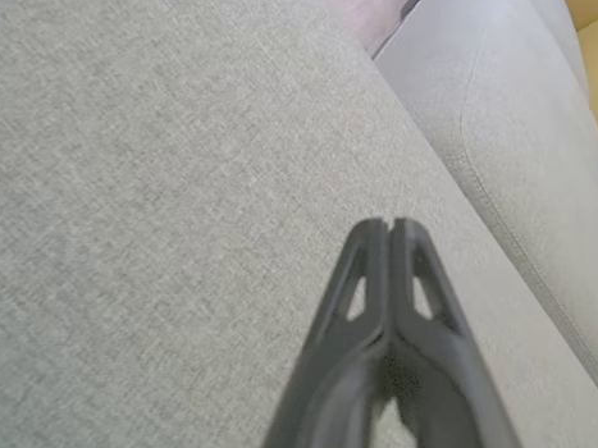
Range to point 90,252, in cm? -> Depth: 16.3 centimetres.
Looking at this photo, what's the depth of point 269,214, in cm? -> Roughly 22.3 centimetres.
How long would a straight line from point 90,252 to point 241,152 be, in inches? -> It's about 3.0 inches.
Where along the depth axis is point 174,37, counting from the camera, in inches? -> 8.8 inches.
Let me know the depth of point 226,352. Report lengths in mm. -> The camera is 183 millimetres from point 226,352.
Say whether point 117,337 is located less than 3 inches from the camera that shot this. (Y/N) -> N
